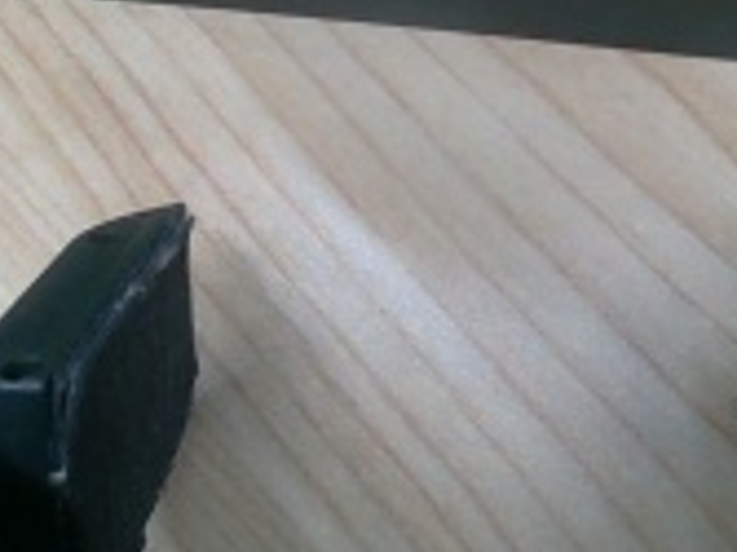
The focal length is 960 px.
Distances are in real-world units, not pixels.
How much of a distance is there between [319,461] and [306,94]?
0.049 metres

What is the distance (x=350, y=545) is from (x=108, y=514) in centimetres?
3.5

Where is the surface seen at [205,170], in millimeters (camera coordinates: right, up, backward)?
(-21, 14, -122)

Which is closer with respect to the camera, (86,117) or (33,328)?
(33,328)

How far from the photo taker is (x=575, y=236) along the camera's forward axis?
0.381 feet

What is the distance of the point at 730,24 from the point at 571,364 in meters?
0.051

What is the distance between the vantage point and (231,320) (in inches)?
4.42

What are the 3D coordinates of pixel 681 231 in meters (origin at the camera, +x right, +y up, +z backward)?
(0.038, 0.005, -0.116)

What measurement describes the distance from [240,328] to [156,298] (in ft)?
0.100

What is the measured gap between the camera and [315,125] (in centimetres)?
12.4

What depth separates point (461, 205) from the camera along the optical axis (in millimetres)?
118

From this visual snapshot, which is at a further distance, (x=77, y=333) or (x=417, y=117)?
(x=417, y=117)

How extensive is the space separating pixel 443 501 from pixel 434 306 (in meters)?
0.023

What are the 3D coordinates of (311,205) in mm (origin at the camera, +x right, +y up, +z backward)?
(-7, 9, -119)

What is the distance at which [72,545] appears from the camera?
0.066 metres

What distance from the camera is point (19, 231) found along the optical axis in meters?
0.118

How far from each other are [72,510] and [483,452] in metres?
0.051

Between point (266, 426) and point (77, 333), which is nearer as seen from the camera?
point (77, 333)

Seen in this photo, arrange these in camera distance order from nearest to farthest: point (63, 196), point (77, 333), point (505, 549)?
point (77, 333), point (505, 549), point (63, 196)

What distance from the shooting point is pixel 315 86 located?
12.7 cm

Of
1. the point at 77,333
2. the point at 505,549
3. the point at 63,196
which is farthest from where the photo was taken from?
the point at 63,196

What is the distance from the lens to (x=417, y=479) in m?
0.103

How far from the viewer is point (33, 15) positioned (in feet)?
0.440
